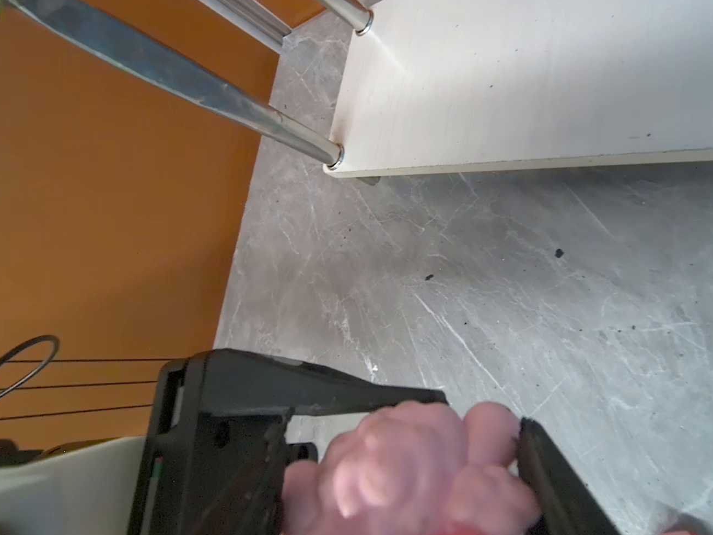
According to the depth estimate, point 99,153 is 61.4 cm from the camera.
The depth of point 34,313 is 59.6 cm.
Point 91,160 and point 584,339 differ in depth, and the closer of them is point 584,339.
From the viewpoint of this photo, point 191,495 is 13.0 cm away.
